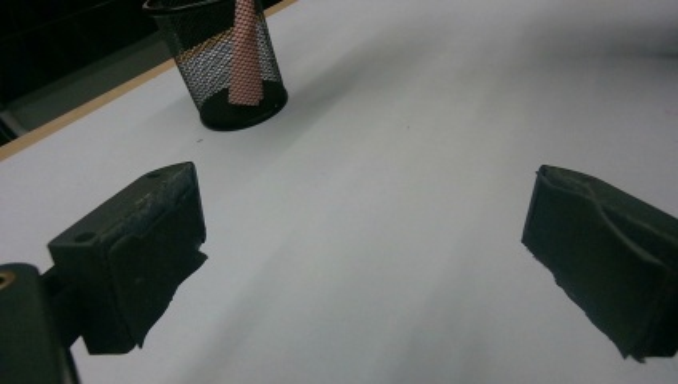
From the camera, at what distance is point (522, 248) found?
0.548ft

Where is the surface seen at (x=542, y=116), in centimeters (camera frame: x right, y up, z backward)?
(14.4, 5.4, -24.4)

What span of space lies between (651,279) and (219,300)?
167mm

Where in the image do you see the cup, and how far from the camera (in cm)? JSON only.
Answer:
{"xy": [232, 68], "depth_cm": 27.0}

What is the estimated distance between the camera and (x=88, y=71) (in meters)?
1.479

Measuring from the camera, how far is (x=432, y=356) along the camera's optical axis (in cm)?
13.7

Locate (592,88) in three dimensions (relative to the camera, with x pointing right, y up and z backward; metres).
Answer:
(0.190, 0.078, -0.259)

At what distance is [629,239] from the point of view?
0.197 ft

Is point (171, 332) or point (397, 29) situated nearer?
point (171, 332)

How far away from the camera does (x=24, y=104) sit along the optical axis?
1338 millimetres

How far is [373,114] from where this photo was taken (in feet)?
0.925

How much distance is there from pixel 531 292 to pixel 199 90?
27.1 cm

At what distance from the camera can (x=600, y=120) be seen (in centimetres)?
23.0

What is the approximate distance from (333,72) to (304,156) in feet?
0.461

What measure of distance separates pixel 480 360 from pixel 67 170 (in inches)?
13.57

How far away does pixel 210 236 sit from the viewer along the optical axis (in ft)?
0.689

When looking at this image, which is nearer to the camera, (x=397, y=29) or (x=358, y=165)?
(x=358, y=165)

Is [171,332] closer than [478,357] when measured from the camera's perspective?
No
